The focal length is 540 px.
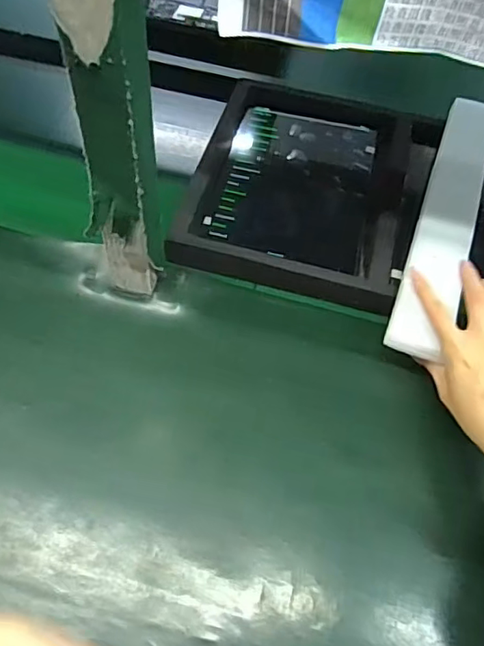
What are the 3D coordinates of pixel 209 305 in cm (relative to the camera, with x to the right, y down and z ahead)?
(-3.3, -1.7, 52.5)

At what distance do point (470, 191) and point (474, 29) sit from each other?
0.278 metres

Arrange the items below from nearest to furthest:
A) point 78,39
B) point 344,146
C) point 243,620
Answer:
point 78,39, point 243,620, point 344,146

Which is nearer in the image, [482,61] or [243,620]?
[482,61]

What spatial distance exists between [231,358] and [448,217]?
0.891 feet

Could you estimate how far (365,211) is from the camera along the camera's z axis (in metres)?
0.587

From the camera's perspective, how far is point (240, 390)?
49.3 cm

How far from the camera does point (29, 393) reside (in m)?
0.491

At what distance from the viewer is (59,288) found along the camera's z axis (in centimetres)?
53.5

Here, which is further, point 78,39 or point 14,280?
point 14,280

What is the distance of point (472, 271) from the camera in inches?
19.07

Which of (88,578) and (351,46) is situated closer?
(351,46)

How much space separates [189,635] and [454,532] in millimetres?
225

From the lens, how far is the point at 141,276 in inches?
19.72

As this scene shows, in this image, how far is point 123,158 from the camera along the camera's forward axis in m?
0.389

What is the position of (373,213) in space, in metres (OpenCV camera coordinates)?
(0.140, -0.117, 0.585)

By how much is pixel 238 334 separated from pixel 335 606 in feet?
0.780

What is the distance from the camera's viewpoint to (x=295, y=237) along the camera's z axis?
57.4 cm

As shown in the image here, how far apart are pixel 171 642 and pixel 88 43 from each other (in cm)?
40.4

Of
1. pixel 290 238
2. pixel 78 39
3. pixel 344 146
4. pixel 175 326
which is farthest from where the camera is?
pixel 344 146

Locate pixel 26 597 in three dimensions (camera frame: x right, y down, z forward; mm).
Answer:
(-160, 203, 394)

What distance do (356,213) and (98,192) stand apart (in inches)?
11.40

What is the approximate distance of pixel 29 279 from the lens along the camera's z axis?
0.538 meters
